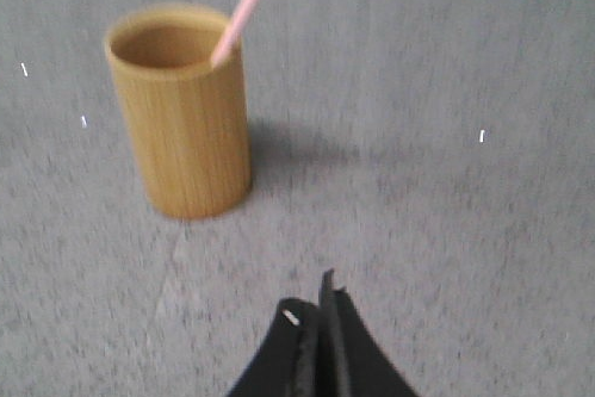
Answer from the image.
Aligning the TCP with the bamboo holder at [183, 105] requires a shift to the left.
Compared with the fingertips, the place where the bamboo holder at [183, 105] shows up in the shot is higher.
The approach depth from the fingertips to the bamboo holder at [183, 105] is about 9.4 inches.
